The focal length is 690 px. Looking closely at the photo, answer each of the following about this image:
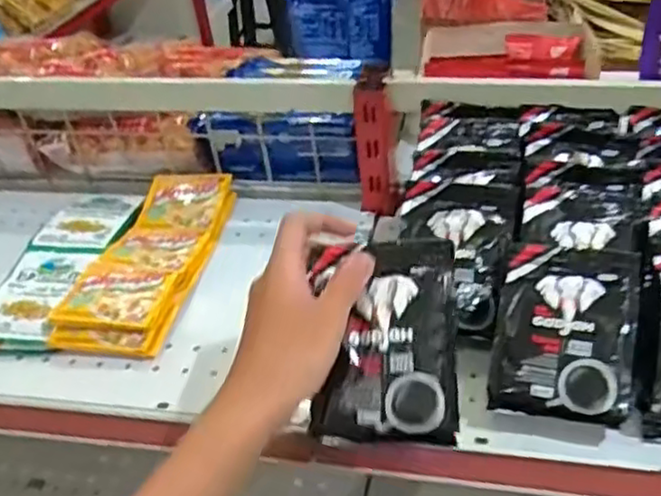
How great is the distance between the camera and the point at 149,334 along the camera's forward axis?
1.907ft

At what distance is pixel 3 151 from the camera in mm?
825

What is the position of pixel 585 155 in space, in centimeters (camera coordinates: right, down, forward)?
(21.9, -8.0, 57.7)

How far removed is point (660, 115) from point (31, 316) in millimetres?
584

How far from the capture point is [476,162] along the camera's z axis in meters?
0.58

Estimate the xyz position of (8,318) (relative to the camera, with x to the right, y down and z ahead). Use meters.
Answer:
(-0.277, 0.061, 0.613)

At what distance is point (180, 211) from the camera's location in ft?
2.39

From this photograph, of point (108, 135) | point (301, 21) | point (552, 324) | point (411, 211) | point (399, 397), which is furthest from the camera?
point (301, 21)

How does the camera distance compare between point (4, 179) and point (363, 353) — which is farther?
point (4, 179)

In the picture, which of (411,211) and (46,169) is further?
(46,169)

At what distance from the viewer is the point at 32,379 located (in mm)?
582

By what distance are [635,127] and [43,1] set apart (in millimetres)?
1937

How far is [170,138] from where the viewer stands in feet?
2.48

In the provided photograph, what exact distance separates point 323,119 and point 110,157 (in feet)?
0.83

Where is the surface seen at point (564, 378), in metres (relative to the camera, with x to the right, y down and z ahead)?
(0.157, 0.087, 0.451)

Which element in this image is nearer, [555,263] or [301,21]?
[555,263]

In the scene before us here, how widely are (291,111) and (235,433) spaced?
1.347 feet

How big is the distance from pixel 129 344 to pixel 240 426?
0.810 ft

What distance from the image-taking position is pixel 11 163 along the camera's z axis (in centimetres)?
83.1

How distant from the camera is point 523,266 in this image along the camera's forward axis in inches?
19.85

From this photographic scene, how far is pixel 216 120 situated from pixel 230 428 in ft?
1.42

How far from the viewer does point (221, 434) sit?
0.36 metres

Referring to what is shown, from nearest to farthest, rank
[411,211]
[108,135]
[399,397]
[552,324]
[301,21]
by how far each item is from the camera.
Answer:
[399,397]
[552,324]
[411,211]
[108,135]
[301,21]
